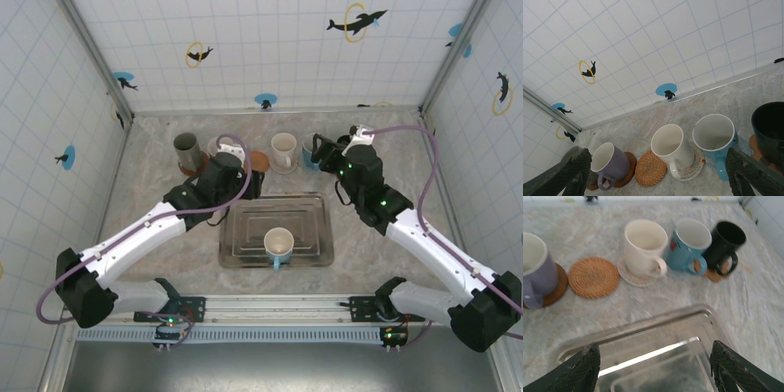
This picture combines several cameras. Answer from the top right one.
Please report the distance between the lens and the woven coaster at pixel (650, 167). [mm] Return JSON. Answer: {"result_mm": 453}
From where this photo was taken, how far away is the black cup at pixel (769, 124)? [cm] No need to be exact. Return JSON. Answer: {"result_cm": 33}
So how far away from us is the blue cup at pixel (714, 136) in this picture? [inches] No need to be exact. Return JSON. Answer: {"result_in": 14}
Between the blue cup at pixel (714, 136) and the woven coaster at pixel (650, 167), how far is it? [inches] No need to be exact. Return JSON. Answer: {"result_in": 8}
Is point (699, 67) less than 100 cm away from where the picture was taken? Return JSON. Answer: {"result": true}
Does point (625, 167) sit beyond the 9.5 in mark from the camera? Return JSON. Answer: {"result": true}
